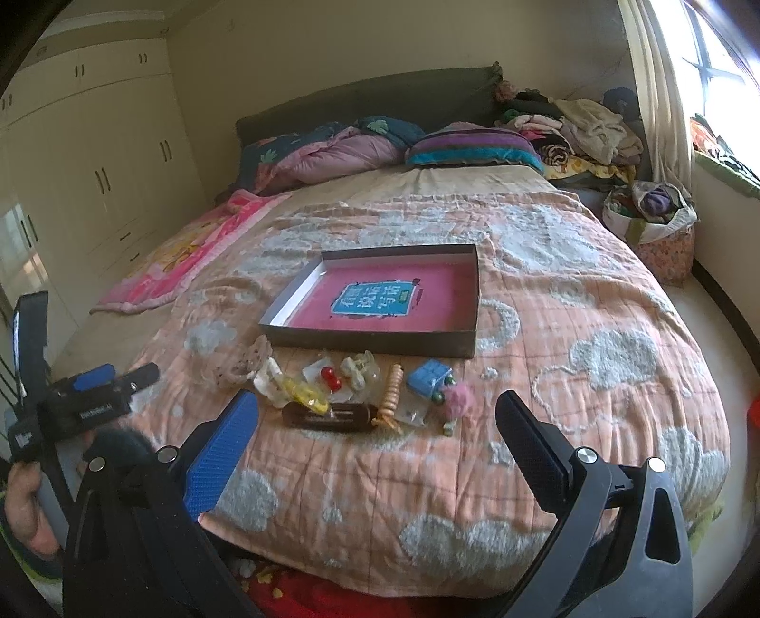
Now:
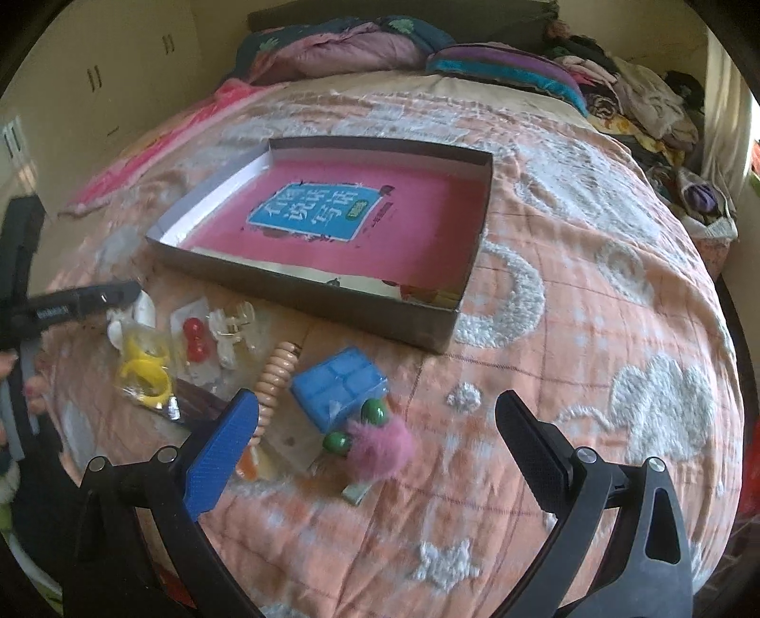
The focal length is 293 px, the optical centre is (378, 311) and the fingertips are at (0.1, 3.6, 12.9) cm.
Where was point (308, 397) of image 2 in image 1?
[419, 380]
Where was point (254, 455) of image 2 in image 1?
[393, 421]
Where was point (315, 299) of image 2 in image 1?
[401, 342]
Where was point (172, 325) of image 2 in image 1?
[306, 375]
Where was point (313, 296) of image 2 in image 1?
[404, 340]
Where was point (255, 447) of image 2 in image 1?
[390, 422]
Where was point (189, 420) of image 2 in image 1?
[346, 419]
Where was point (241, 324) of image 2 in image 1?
[366, 362]
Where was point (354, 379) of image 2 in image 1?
[436, 370]
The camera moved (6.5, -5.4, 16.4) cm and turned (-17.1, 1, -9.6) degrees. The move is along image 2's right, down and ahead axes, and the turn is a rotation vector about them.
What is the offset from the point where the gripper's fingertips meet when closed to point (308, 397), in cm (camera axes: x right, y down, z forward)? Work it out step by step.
Match in image 1: (419, 380)
Lens distortion: small
With the camera's turn undone = (419, 380) rotated by (17.1, -1, 9.6) degrees = (408, 297)
Shift in x = 408 − 308 = 100 px
Pixels from centre = 408 − 378 = 30 px
Depth = (focal length × move right − pixels from centre × move ahead) ÷ shift = (293 × 6.5 − 30 × 16.4) ÷ 100 = (1904.5 − 492) ÷ 100 = 1412.5 ÷ 100 = 14.1 cm
Right of the camera ≈ -3.5 cm
Down from the camera ≈ 4.3 cm
From the fingertips = (right, down, depth) − fingertips = (-3.5, 4.3, 14.1) − (0.1, 3.6, 12.9) = (-3.6, 0.7, 1.2) cm
Between the fingers? maybe
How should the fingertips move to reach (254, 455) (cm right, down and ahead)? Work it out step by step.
Match in image 1: (393, 421)
Lens distortion: too large to triangulate
Depth ≈ 13.5 cm
Right of the camera ≈ -6.7 cm
Down from the camera ≈ 7.8 cm
From the fingertips = (right, down, depth) − fingertips = (-6.7, 7.8, 13.5) − (0.1, 3.6, 12.9) = (-6.8, 4.2, 0.6) cm
Between the fingers? no
